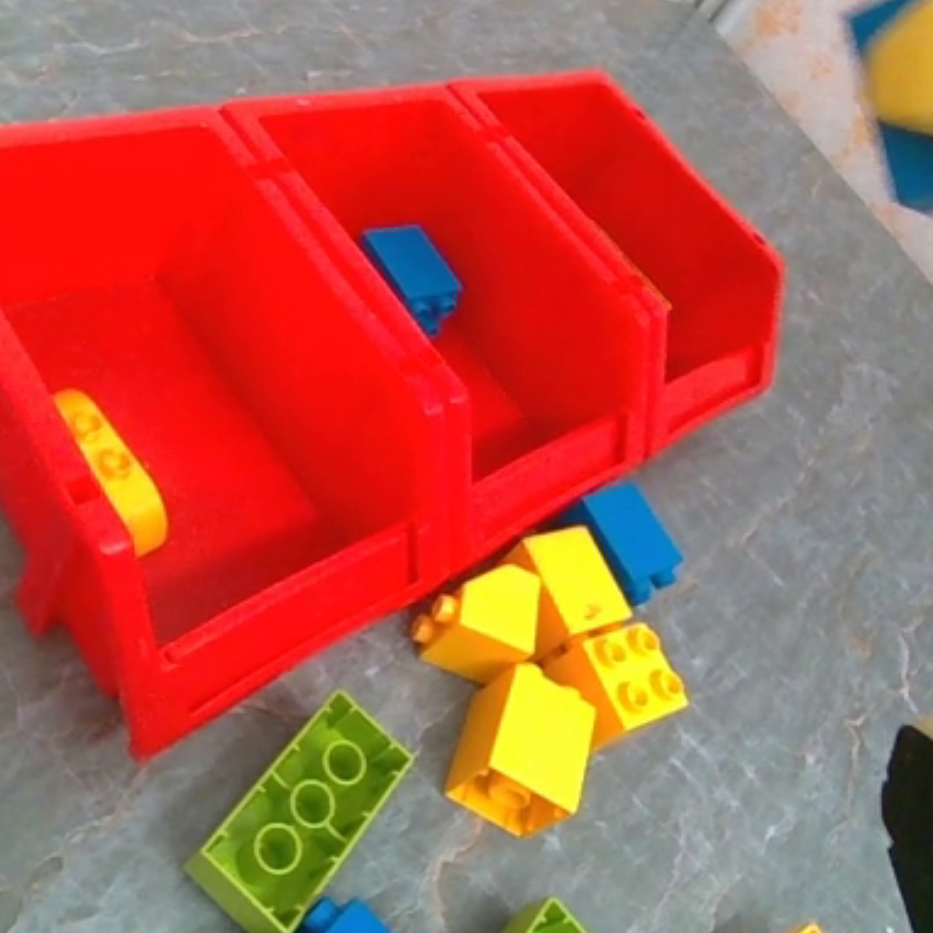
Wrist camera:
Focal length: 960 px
Quick question: the orange-yellow brick seen at column 621, row 672 or the blue brick seen at column 404, row 257, which is farther from the gripper's fingertips?
Answer:
The blue brick.
Tell me which way the green brick seen at column 286, row 838 should move sideways to be centred in the frame.
Answer:
Right.
Direction in the image for moving the orange-yellow brick seen at column 621, row 672 to the green brick seen at column 286, row 838? Answer up or down.
Answer:
Down.
